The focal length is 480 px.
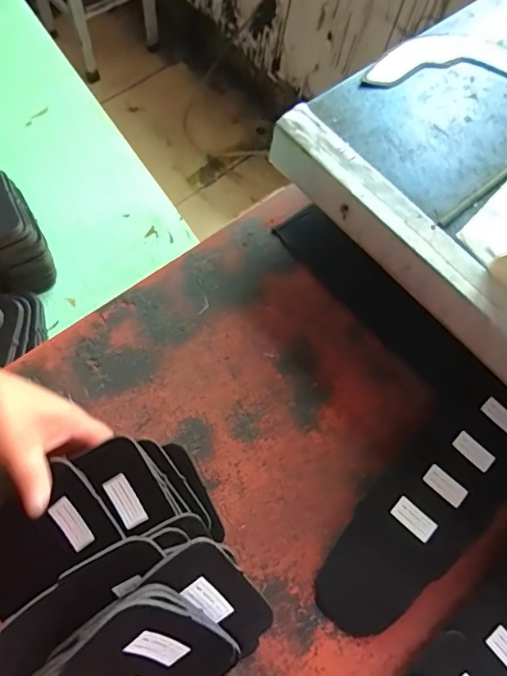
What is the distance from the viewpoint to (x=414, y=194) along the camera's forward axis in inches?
18.05

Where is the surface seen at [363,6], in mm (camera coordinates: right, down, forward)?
(281, -854, 1316)

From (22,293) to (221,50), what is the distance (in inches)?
55.90

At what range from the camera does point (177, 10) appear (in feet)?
5.610

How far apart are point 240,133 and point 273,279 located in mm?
1290

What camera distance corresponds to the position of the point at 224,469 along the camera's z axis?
0.462 meters

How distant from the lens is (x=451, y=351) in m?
0.615

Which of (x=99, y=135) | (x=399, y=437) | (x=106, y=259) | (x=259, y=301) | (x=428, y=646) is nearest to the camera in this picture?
(x=428, y=646)

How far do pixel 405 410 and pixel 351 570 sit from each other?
0.164 metres

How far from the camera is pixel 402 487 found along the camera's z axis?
45.8 centimetres

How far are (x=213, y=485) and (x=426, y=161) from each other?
0.368m

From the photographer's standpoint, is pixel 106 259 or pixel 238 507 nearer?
pixel 238 507

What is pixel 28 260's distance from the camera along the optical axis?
0.531m

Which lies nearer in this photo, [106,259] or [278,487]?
[278,487]

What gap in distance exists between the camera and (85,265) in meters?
0.630

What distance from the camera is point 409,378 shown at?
20.39 inches

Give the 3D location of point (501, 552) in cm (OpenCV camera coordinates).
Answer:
(22.6, 19.8, 44.6)

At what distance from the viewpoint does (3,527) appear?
404 mm

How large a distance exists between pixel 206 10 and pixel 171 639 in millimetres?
1864

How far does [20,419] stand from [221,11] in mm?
1669

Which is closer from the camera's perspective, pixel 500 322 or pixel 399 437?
pixel 500 322

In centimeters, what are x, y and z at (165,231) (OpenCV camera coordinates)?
(-11.9, -14.0, 65.1)

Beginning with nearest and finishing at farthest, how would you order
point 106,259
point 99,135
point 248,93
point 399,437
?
point 399,437
point 106,259
point 99,135
point 248,93
